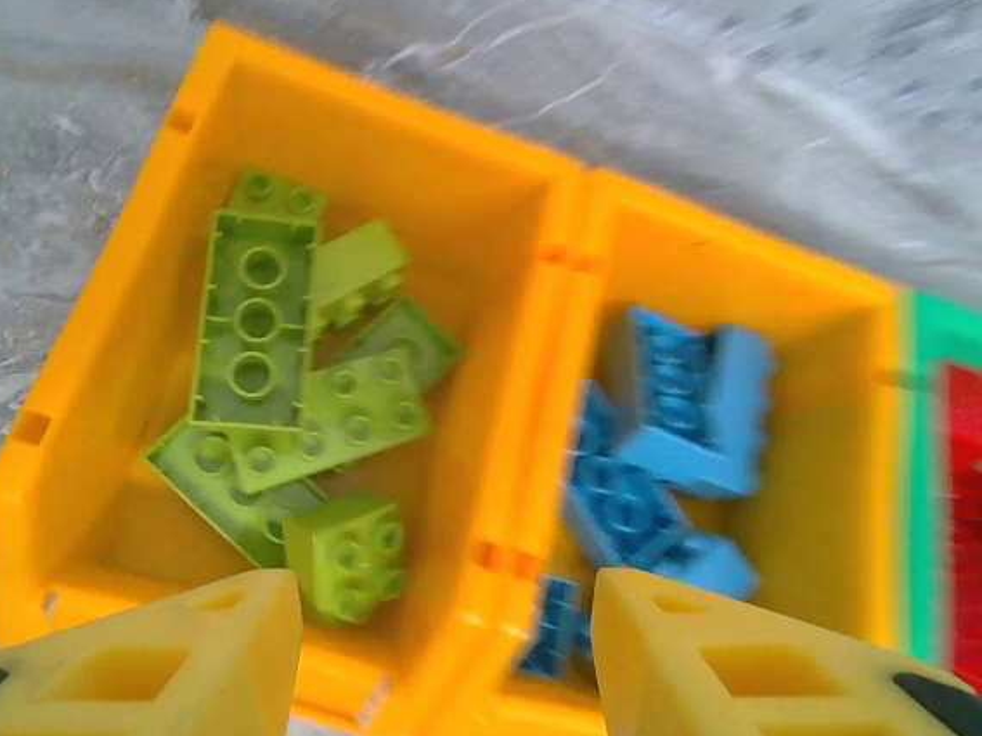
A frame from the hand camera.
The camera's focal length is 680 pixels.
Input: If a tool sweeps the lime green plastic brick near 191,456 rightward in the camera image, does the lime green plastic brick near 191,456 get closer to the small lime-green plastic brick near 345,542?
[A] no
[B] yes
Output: [B] yes
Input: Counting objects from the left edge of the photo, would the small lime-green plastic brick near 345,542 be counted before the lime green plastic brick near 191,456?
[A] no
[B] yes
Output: [A] no
